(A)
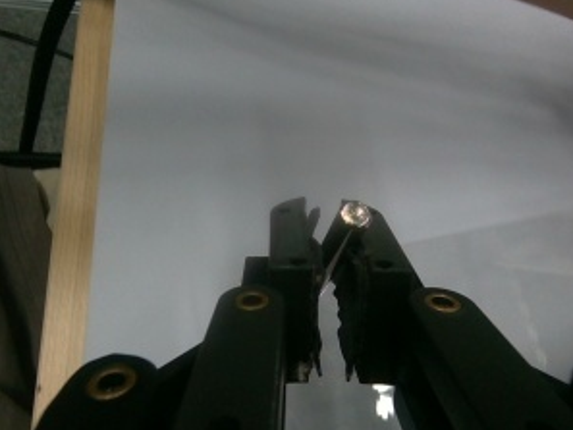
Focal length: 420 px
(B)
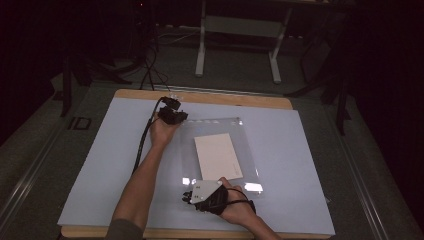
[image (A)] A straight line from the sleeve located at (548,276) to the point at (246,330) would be seven inches long.
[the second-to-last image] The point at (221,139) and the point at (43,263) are four inches apart.
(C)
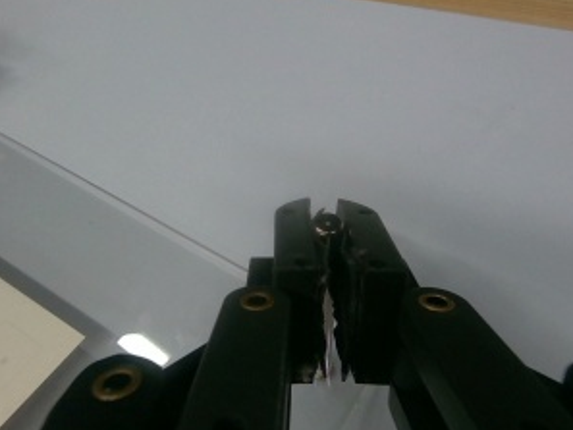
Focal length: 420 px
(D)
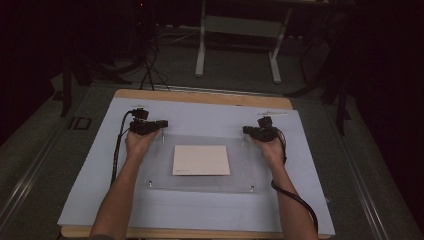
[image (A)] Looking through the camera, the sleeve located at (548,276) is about eight inches away.
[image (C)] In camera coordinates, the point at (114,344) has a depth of six inches.
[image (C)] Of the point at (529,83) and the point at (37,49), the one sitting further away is the point at (37,49).
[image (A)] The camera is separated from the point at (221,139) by eight inches.
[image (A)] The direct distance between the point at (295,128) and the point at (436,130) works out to three inches.
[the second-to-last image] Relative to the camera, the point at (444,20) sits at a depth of eight inches.
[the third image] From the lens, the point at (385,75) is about eight inches away.
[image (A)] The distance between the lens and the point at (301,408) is six inches.
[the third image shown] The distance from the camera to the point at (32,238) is eight inches.
